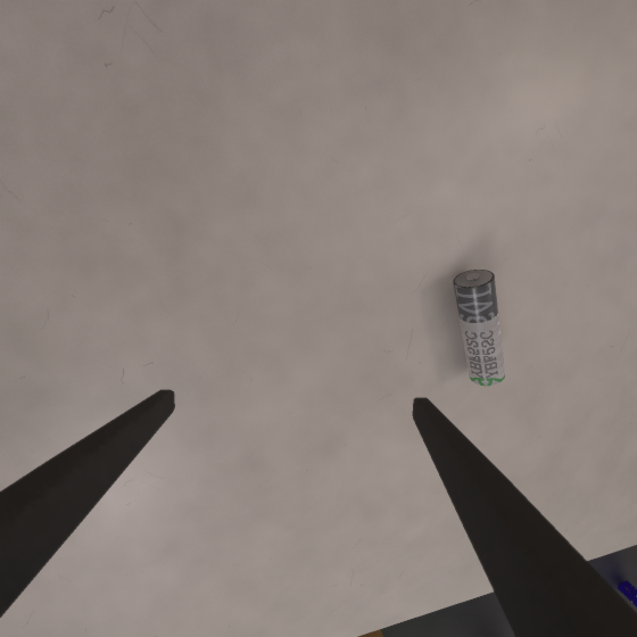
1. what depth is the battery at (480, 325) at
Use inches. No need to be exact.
8 inches
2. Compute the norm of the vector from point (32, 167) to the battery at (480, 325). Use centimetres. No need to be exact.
21 centimetres
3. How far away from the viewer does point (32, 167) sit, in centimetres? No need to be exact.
13 centimetres
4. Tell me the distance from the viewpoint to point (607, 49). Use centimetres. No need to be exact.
19 centimetres
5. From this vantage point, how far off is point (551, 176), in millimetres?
204 millimetres
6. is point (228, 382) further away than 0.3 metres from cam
no
